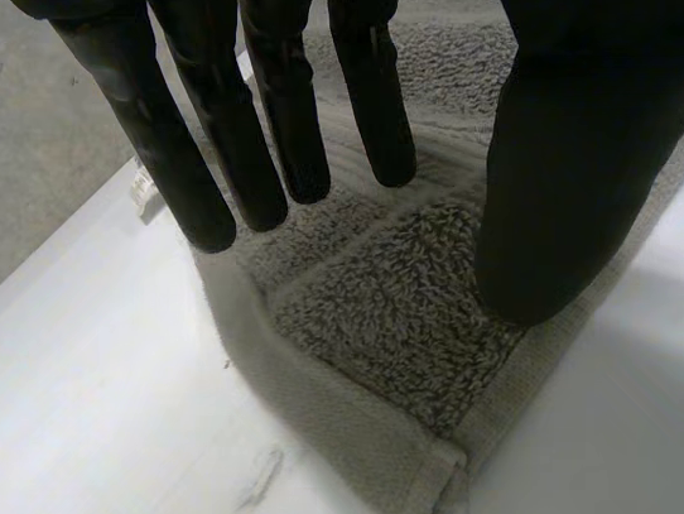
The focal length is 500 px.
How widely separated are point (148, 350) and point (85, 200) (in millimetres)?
463

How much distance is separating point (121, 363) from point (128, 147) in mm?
463

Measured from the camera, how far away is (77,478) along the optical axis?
183 mm

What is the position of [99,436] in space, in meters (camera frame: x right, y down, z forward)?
(-0.096, 0.071, 0.196)

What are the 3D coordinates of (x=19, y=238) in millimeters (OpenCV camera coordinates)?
(-375, -22, 585)

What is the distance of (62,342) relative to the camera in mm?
292

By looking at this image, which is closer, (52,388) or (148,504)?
(148,504)

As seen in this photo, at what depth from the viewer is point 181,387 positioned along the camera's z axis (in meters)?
0.185

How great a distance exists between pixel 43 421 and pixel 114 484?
93mm

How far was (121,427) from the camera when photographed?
0.190 meters

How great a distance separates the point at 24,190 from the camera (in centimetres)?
57.7

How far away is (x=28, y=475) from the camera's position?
0.676ft

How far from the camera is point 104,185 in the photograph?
61.4cm

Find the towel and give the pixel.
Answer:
(395,317)

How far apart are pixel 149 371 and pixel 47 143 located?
19.10 inches

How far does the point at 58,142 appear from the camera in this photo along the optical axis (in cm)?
58.3

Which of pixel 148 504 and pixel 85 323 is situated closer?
pixel 148 504
